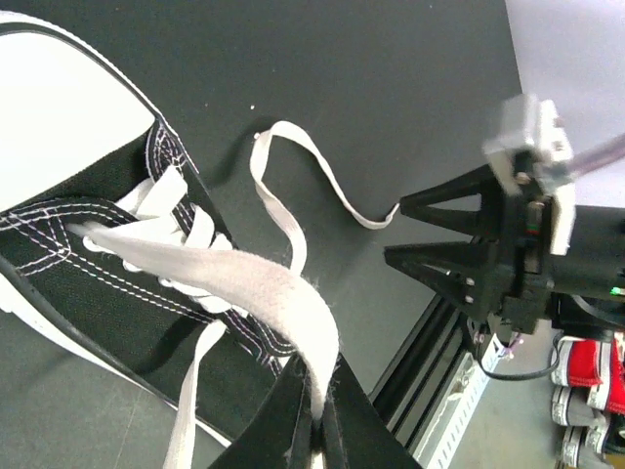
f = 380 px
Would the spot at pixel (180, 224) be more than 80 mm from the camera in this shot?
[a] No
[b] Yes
[b]
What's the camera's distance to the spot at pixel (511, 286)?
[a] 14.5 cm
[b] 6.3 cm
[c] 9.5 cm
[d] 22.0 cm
[d]
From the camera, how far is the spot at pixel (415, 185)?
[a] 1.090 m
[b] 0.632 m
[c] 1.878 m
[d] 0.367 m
[d]
